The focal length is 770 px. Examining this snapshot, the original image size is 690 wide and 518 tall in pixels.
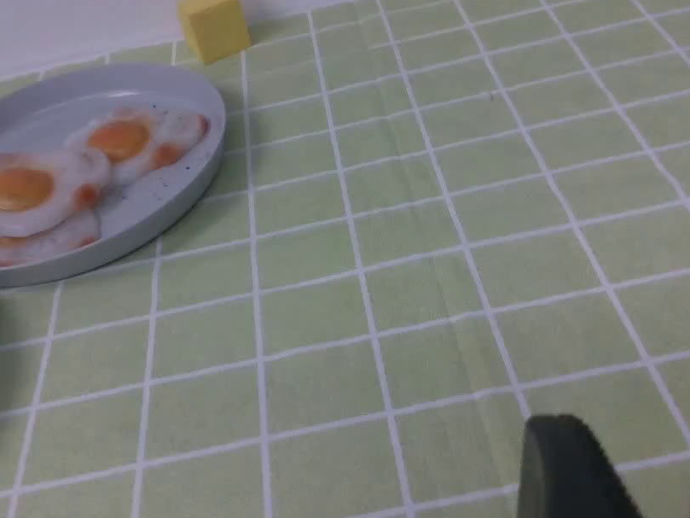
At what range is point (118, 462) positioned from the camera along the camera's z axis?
0.291 metres

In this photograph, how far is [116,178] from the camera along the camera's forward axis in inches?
16.81

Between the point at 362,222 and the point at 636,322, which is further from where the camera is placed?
the point at 362,222

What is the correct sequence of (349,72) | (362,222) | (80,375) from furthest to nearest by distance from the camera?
(349,72) → (362,222) → (80,375)

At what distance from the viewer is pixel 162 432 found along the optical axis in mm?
299

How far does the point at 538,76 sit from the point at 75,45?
0.328 m

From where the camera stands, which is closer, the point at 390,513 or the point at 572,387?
the point at 390,513

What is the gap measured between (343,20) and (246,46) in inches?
2.64

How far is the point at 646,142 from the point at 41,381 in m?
0.297

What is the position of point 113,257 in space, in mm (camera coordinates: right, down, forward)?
(-113, -1, 376)

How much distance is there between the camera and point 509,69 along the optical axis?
1.452ft

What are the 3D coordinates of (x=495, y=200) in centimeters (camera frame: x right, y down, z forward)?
(7.0, -2.7, 36.3)

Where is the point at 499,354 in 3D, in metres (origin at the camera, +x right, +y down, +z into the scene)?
(0.059, 0.037, 0.296)

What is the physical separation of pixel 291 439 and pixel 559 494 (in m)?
0.209

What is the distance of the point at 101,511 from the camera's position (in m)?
0.277

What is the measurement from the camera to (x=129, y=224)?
1.309 ft

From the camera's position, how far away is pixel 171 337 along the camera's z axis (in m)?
0.336

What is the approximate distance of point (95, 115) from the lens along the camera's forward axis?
48.5cm

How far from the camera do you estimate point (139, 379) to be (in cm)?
32.1

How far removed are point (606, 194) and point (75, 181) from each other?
0.873 feet

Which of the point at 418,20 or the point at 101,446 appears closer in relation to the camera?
the point at 101,446

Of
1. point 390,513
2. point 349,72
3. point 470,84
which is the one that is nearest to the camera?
point 390,513

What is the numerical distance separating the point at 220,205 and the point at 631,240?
0.199 meters
